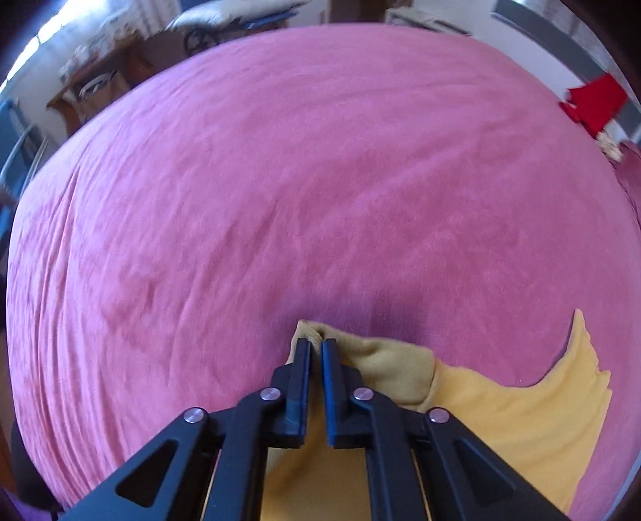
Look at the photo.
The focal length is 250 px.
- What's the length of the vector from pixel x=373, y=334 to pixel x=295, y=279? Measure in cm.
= 6.1
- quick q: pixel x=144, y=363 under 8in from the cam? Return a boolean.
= True
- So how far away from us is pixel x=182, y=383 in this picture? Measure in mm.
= 139
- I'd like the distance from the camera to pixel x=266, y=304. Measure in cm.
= 15.6
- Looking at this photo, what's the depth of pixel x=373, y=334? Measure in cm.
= 14.9
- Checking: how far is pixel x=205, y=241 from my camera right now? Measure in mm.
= 170
